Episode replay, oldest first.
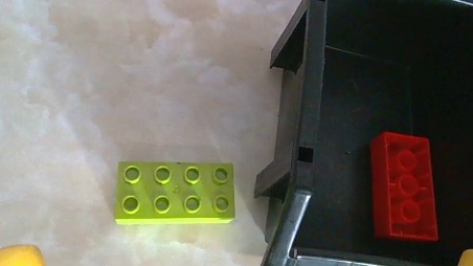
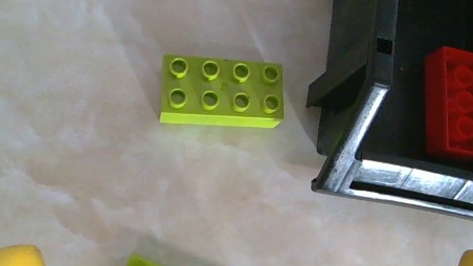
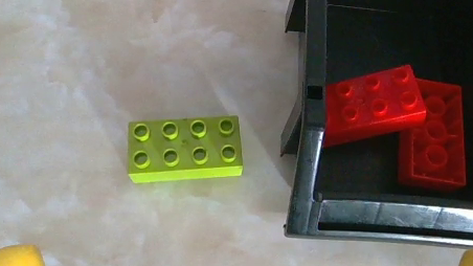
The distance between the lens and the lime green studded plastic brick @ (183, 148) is 23.2 centimetres.
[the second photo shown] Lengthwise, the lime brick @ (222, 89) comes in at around 6.2 centimetres.
